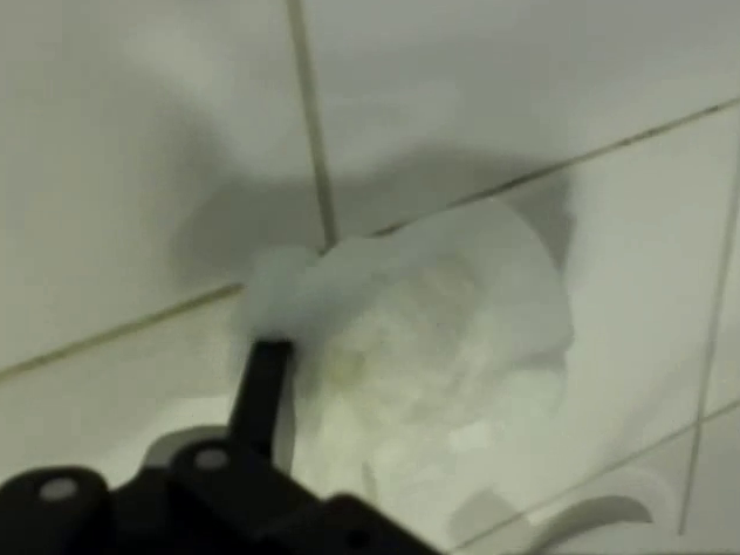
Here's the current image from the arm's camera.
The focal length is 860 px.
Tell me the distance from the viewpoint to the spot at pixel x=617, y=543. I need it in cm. around 26.8 cm
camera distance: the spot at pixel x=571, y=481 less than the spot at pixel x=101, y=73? no
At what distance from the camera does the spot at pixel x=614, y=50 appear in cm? around 17.4 cm
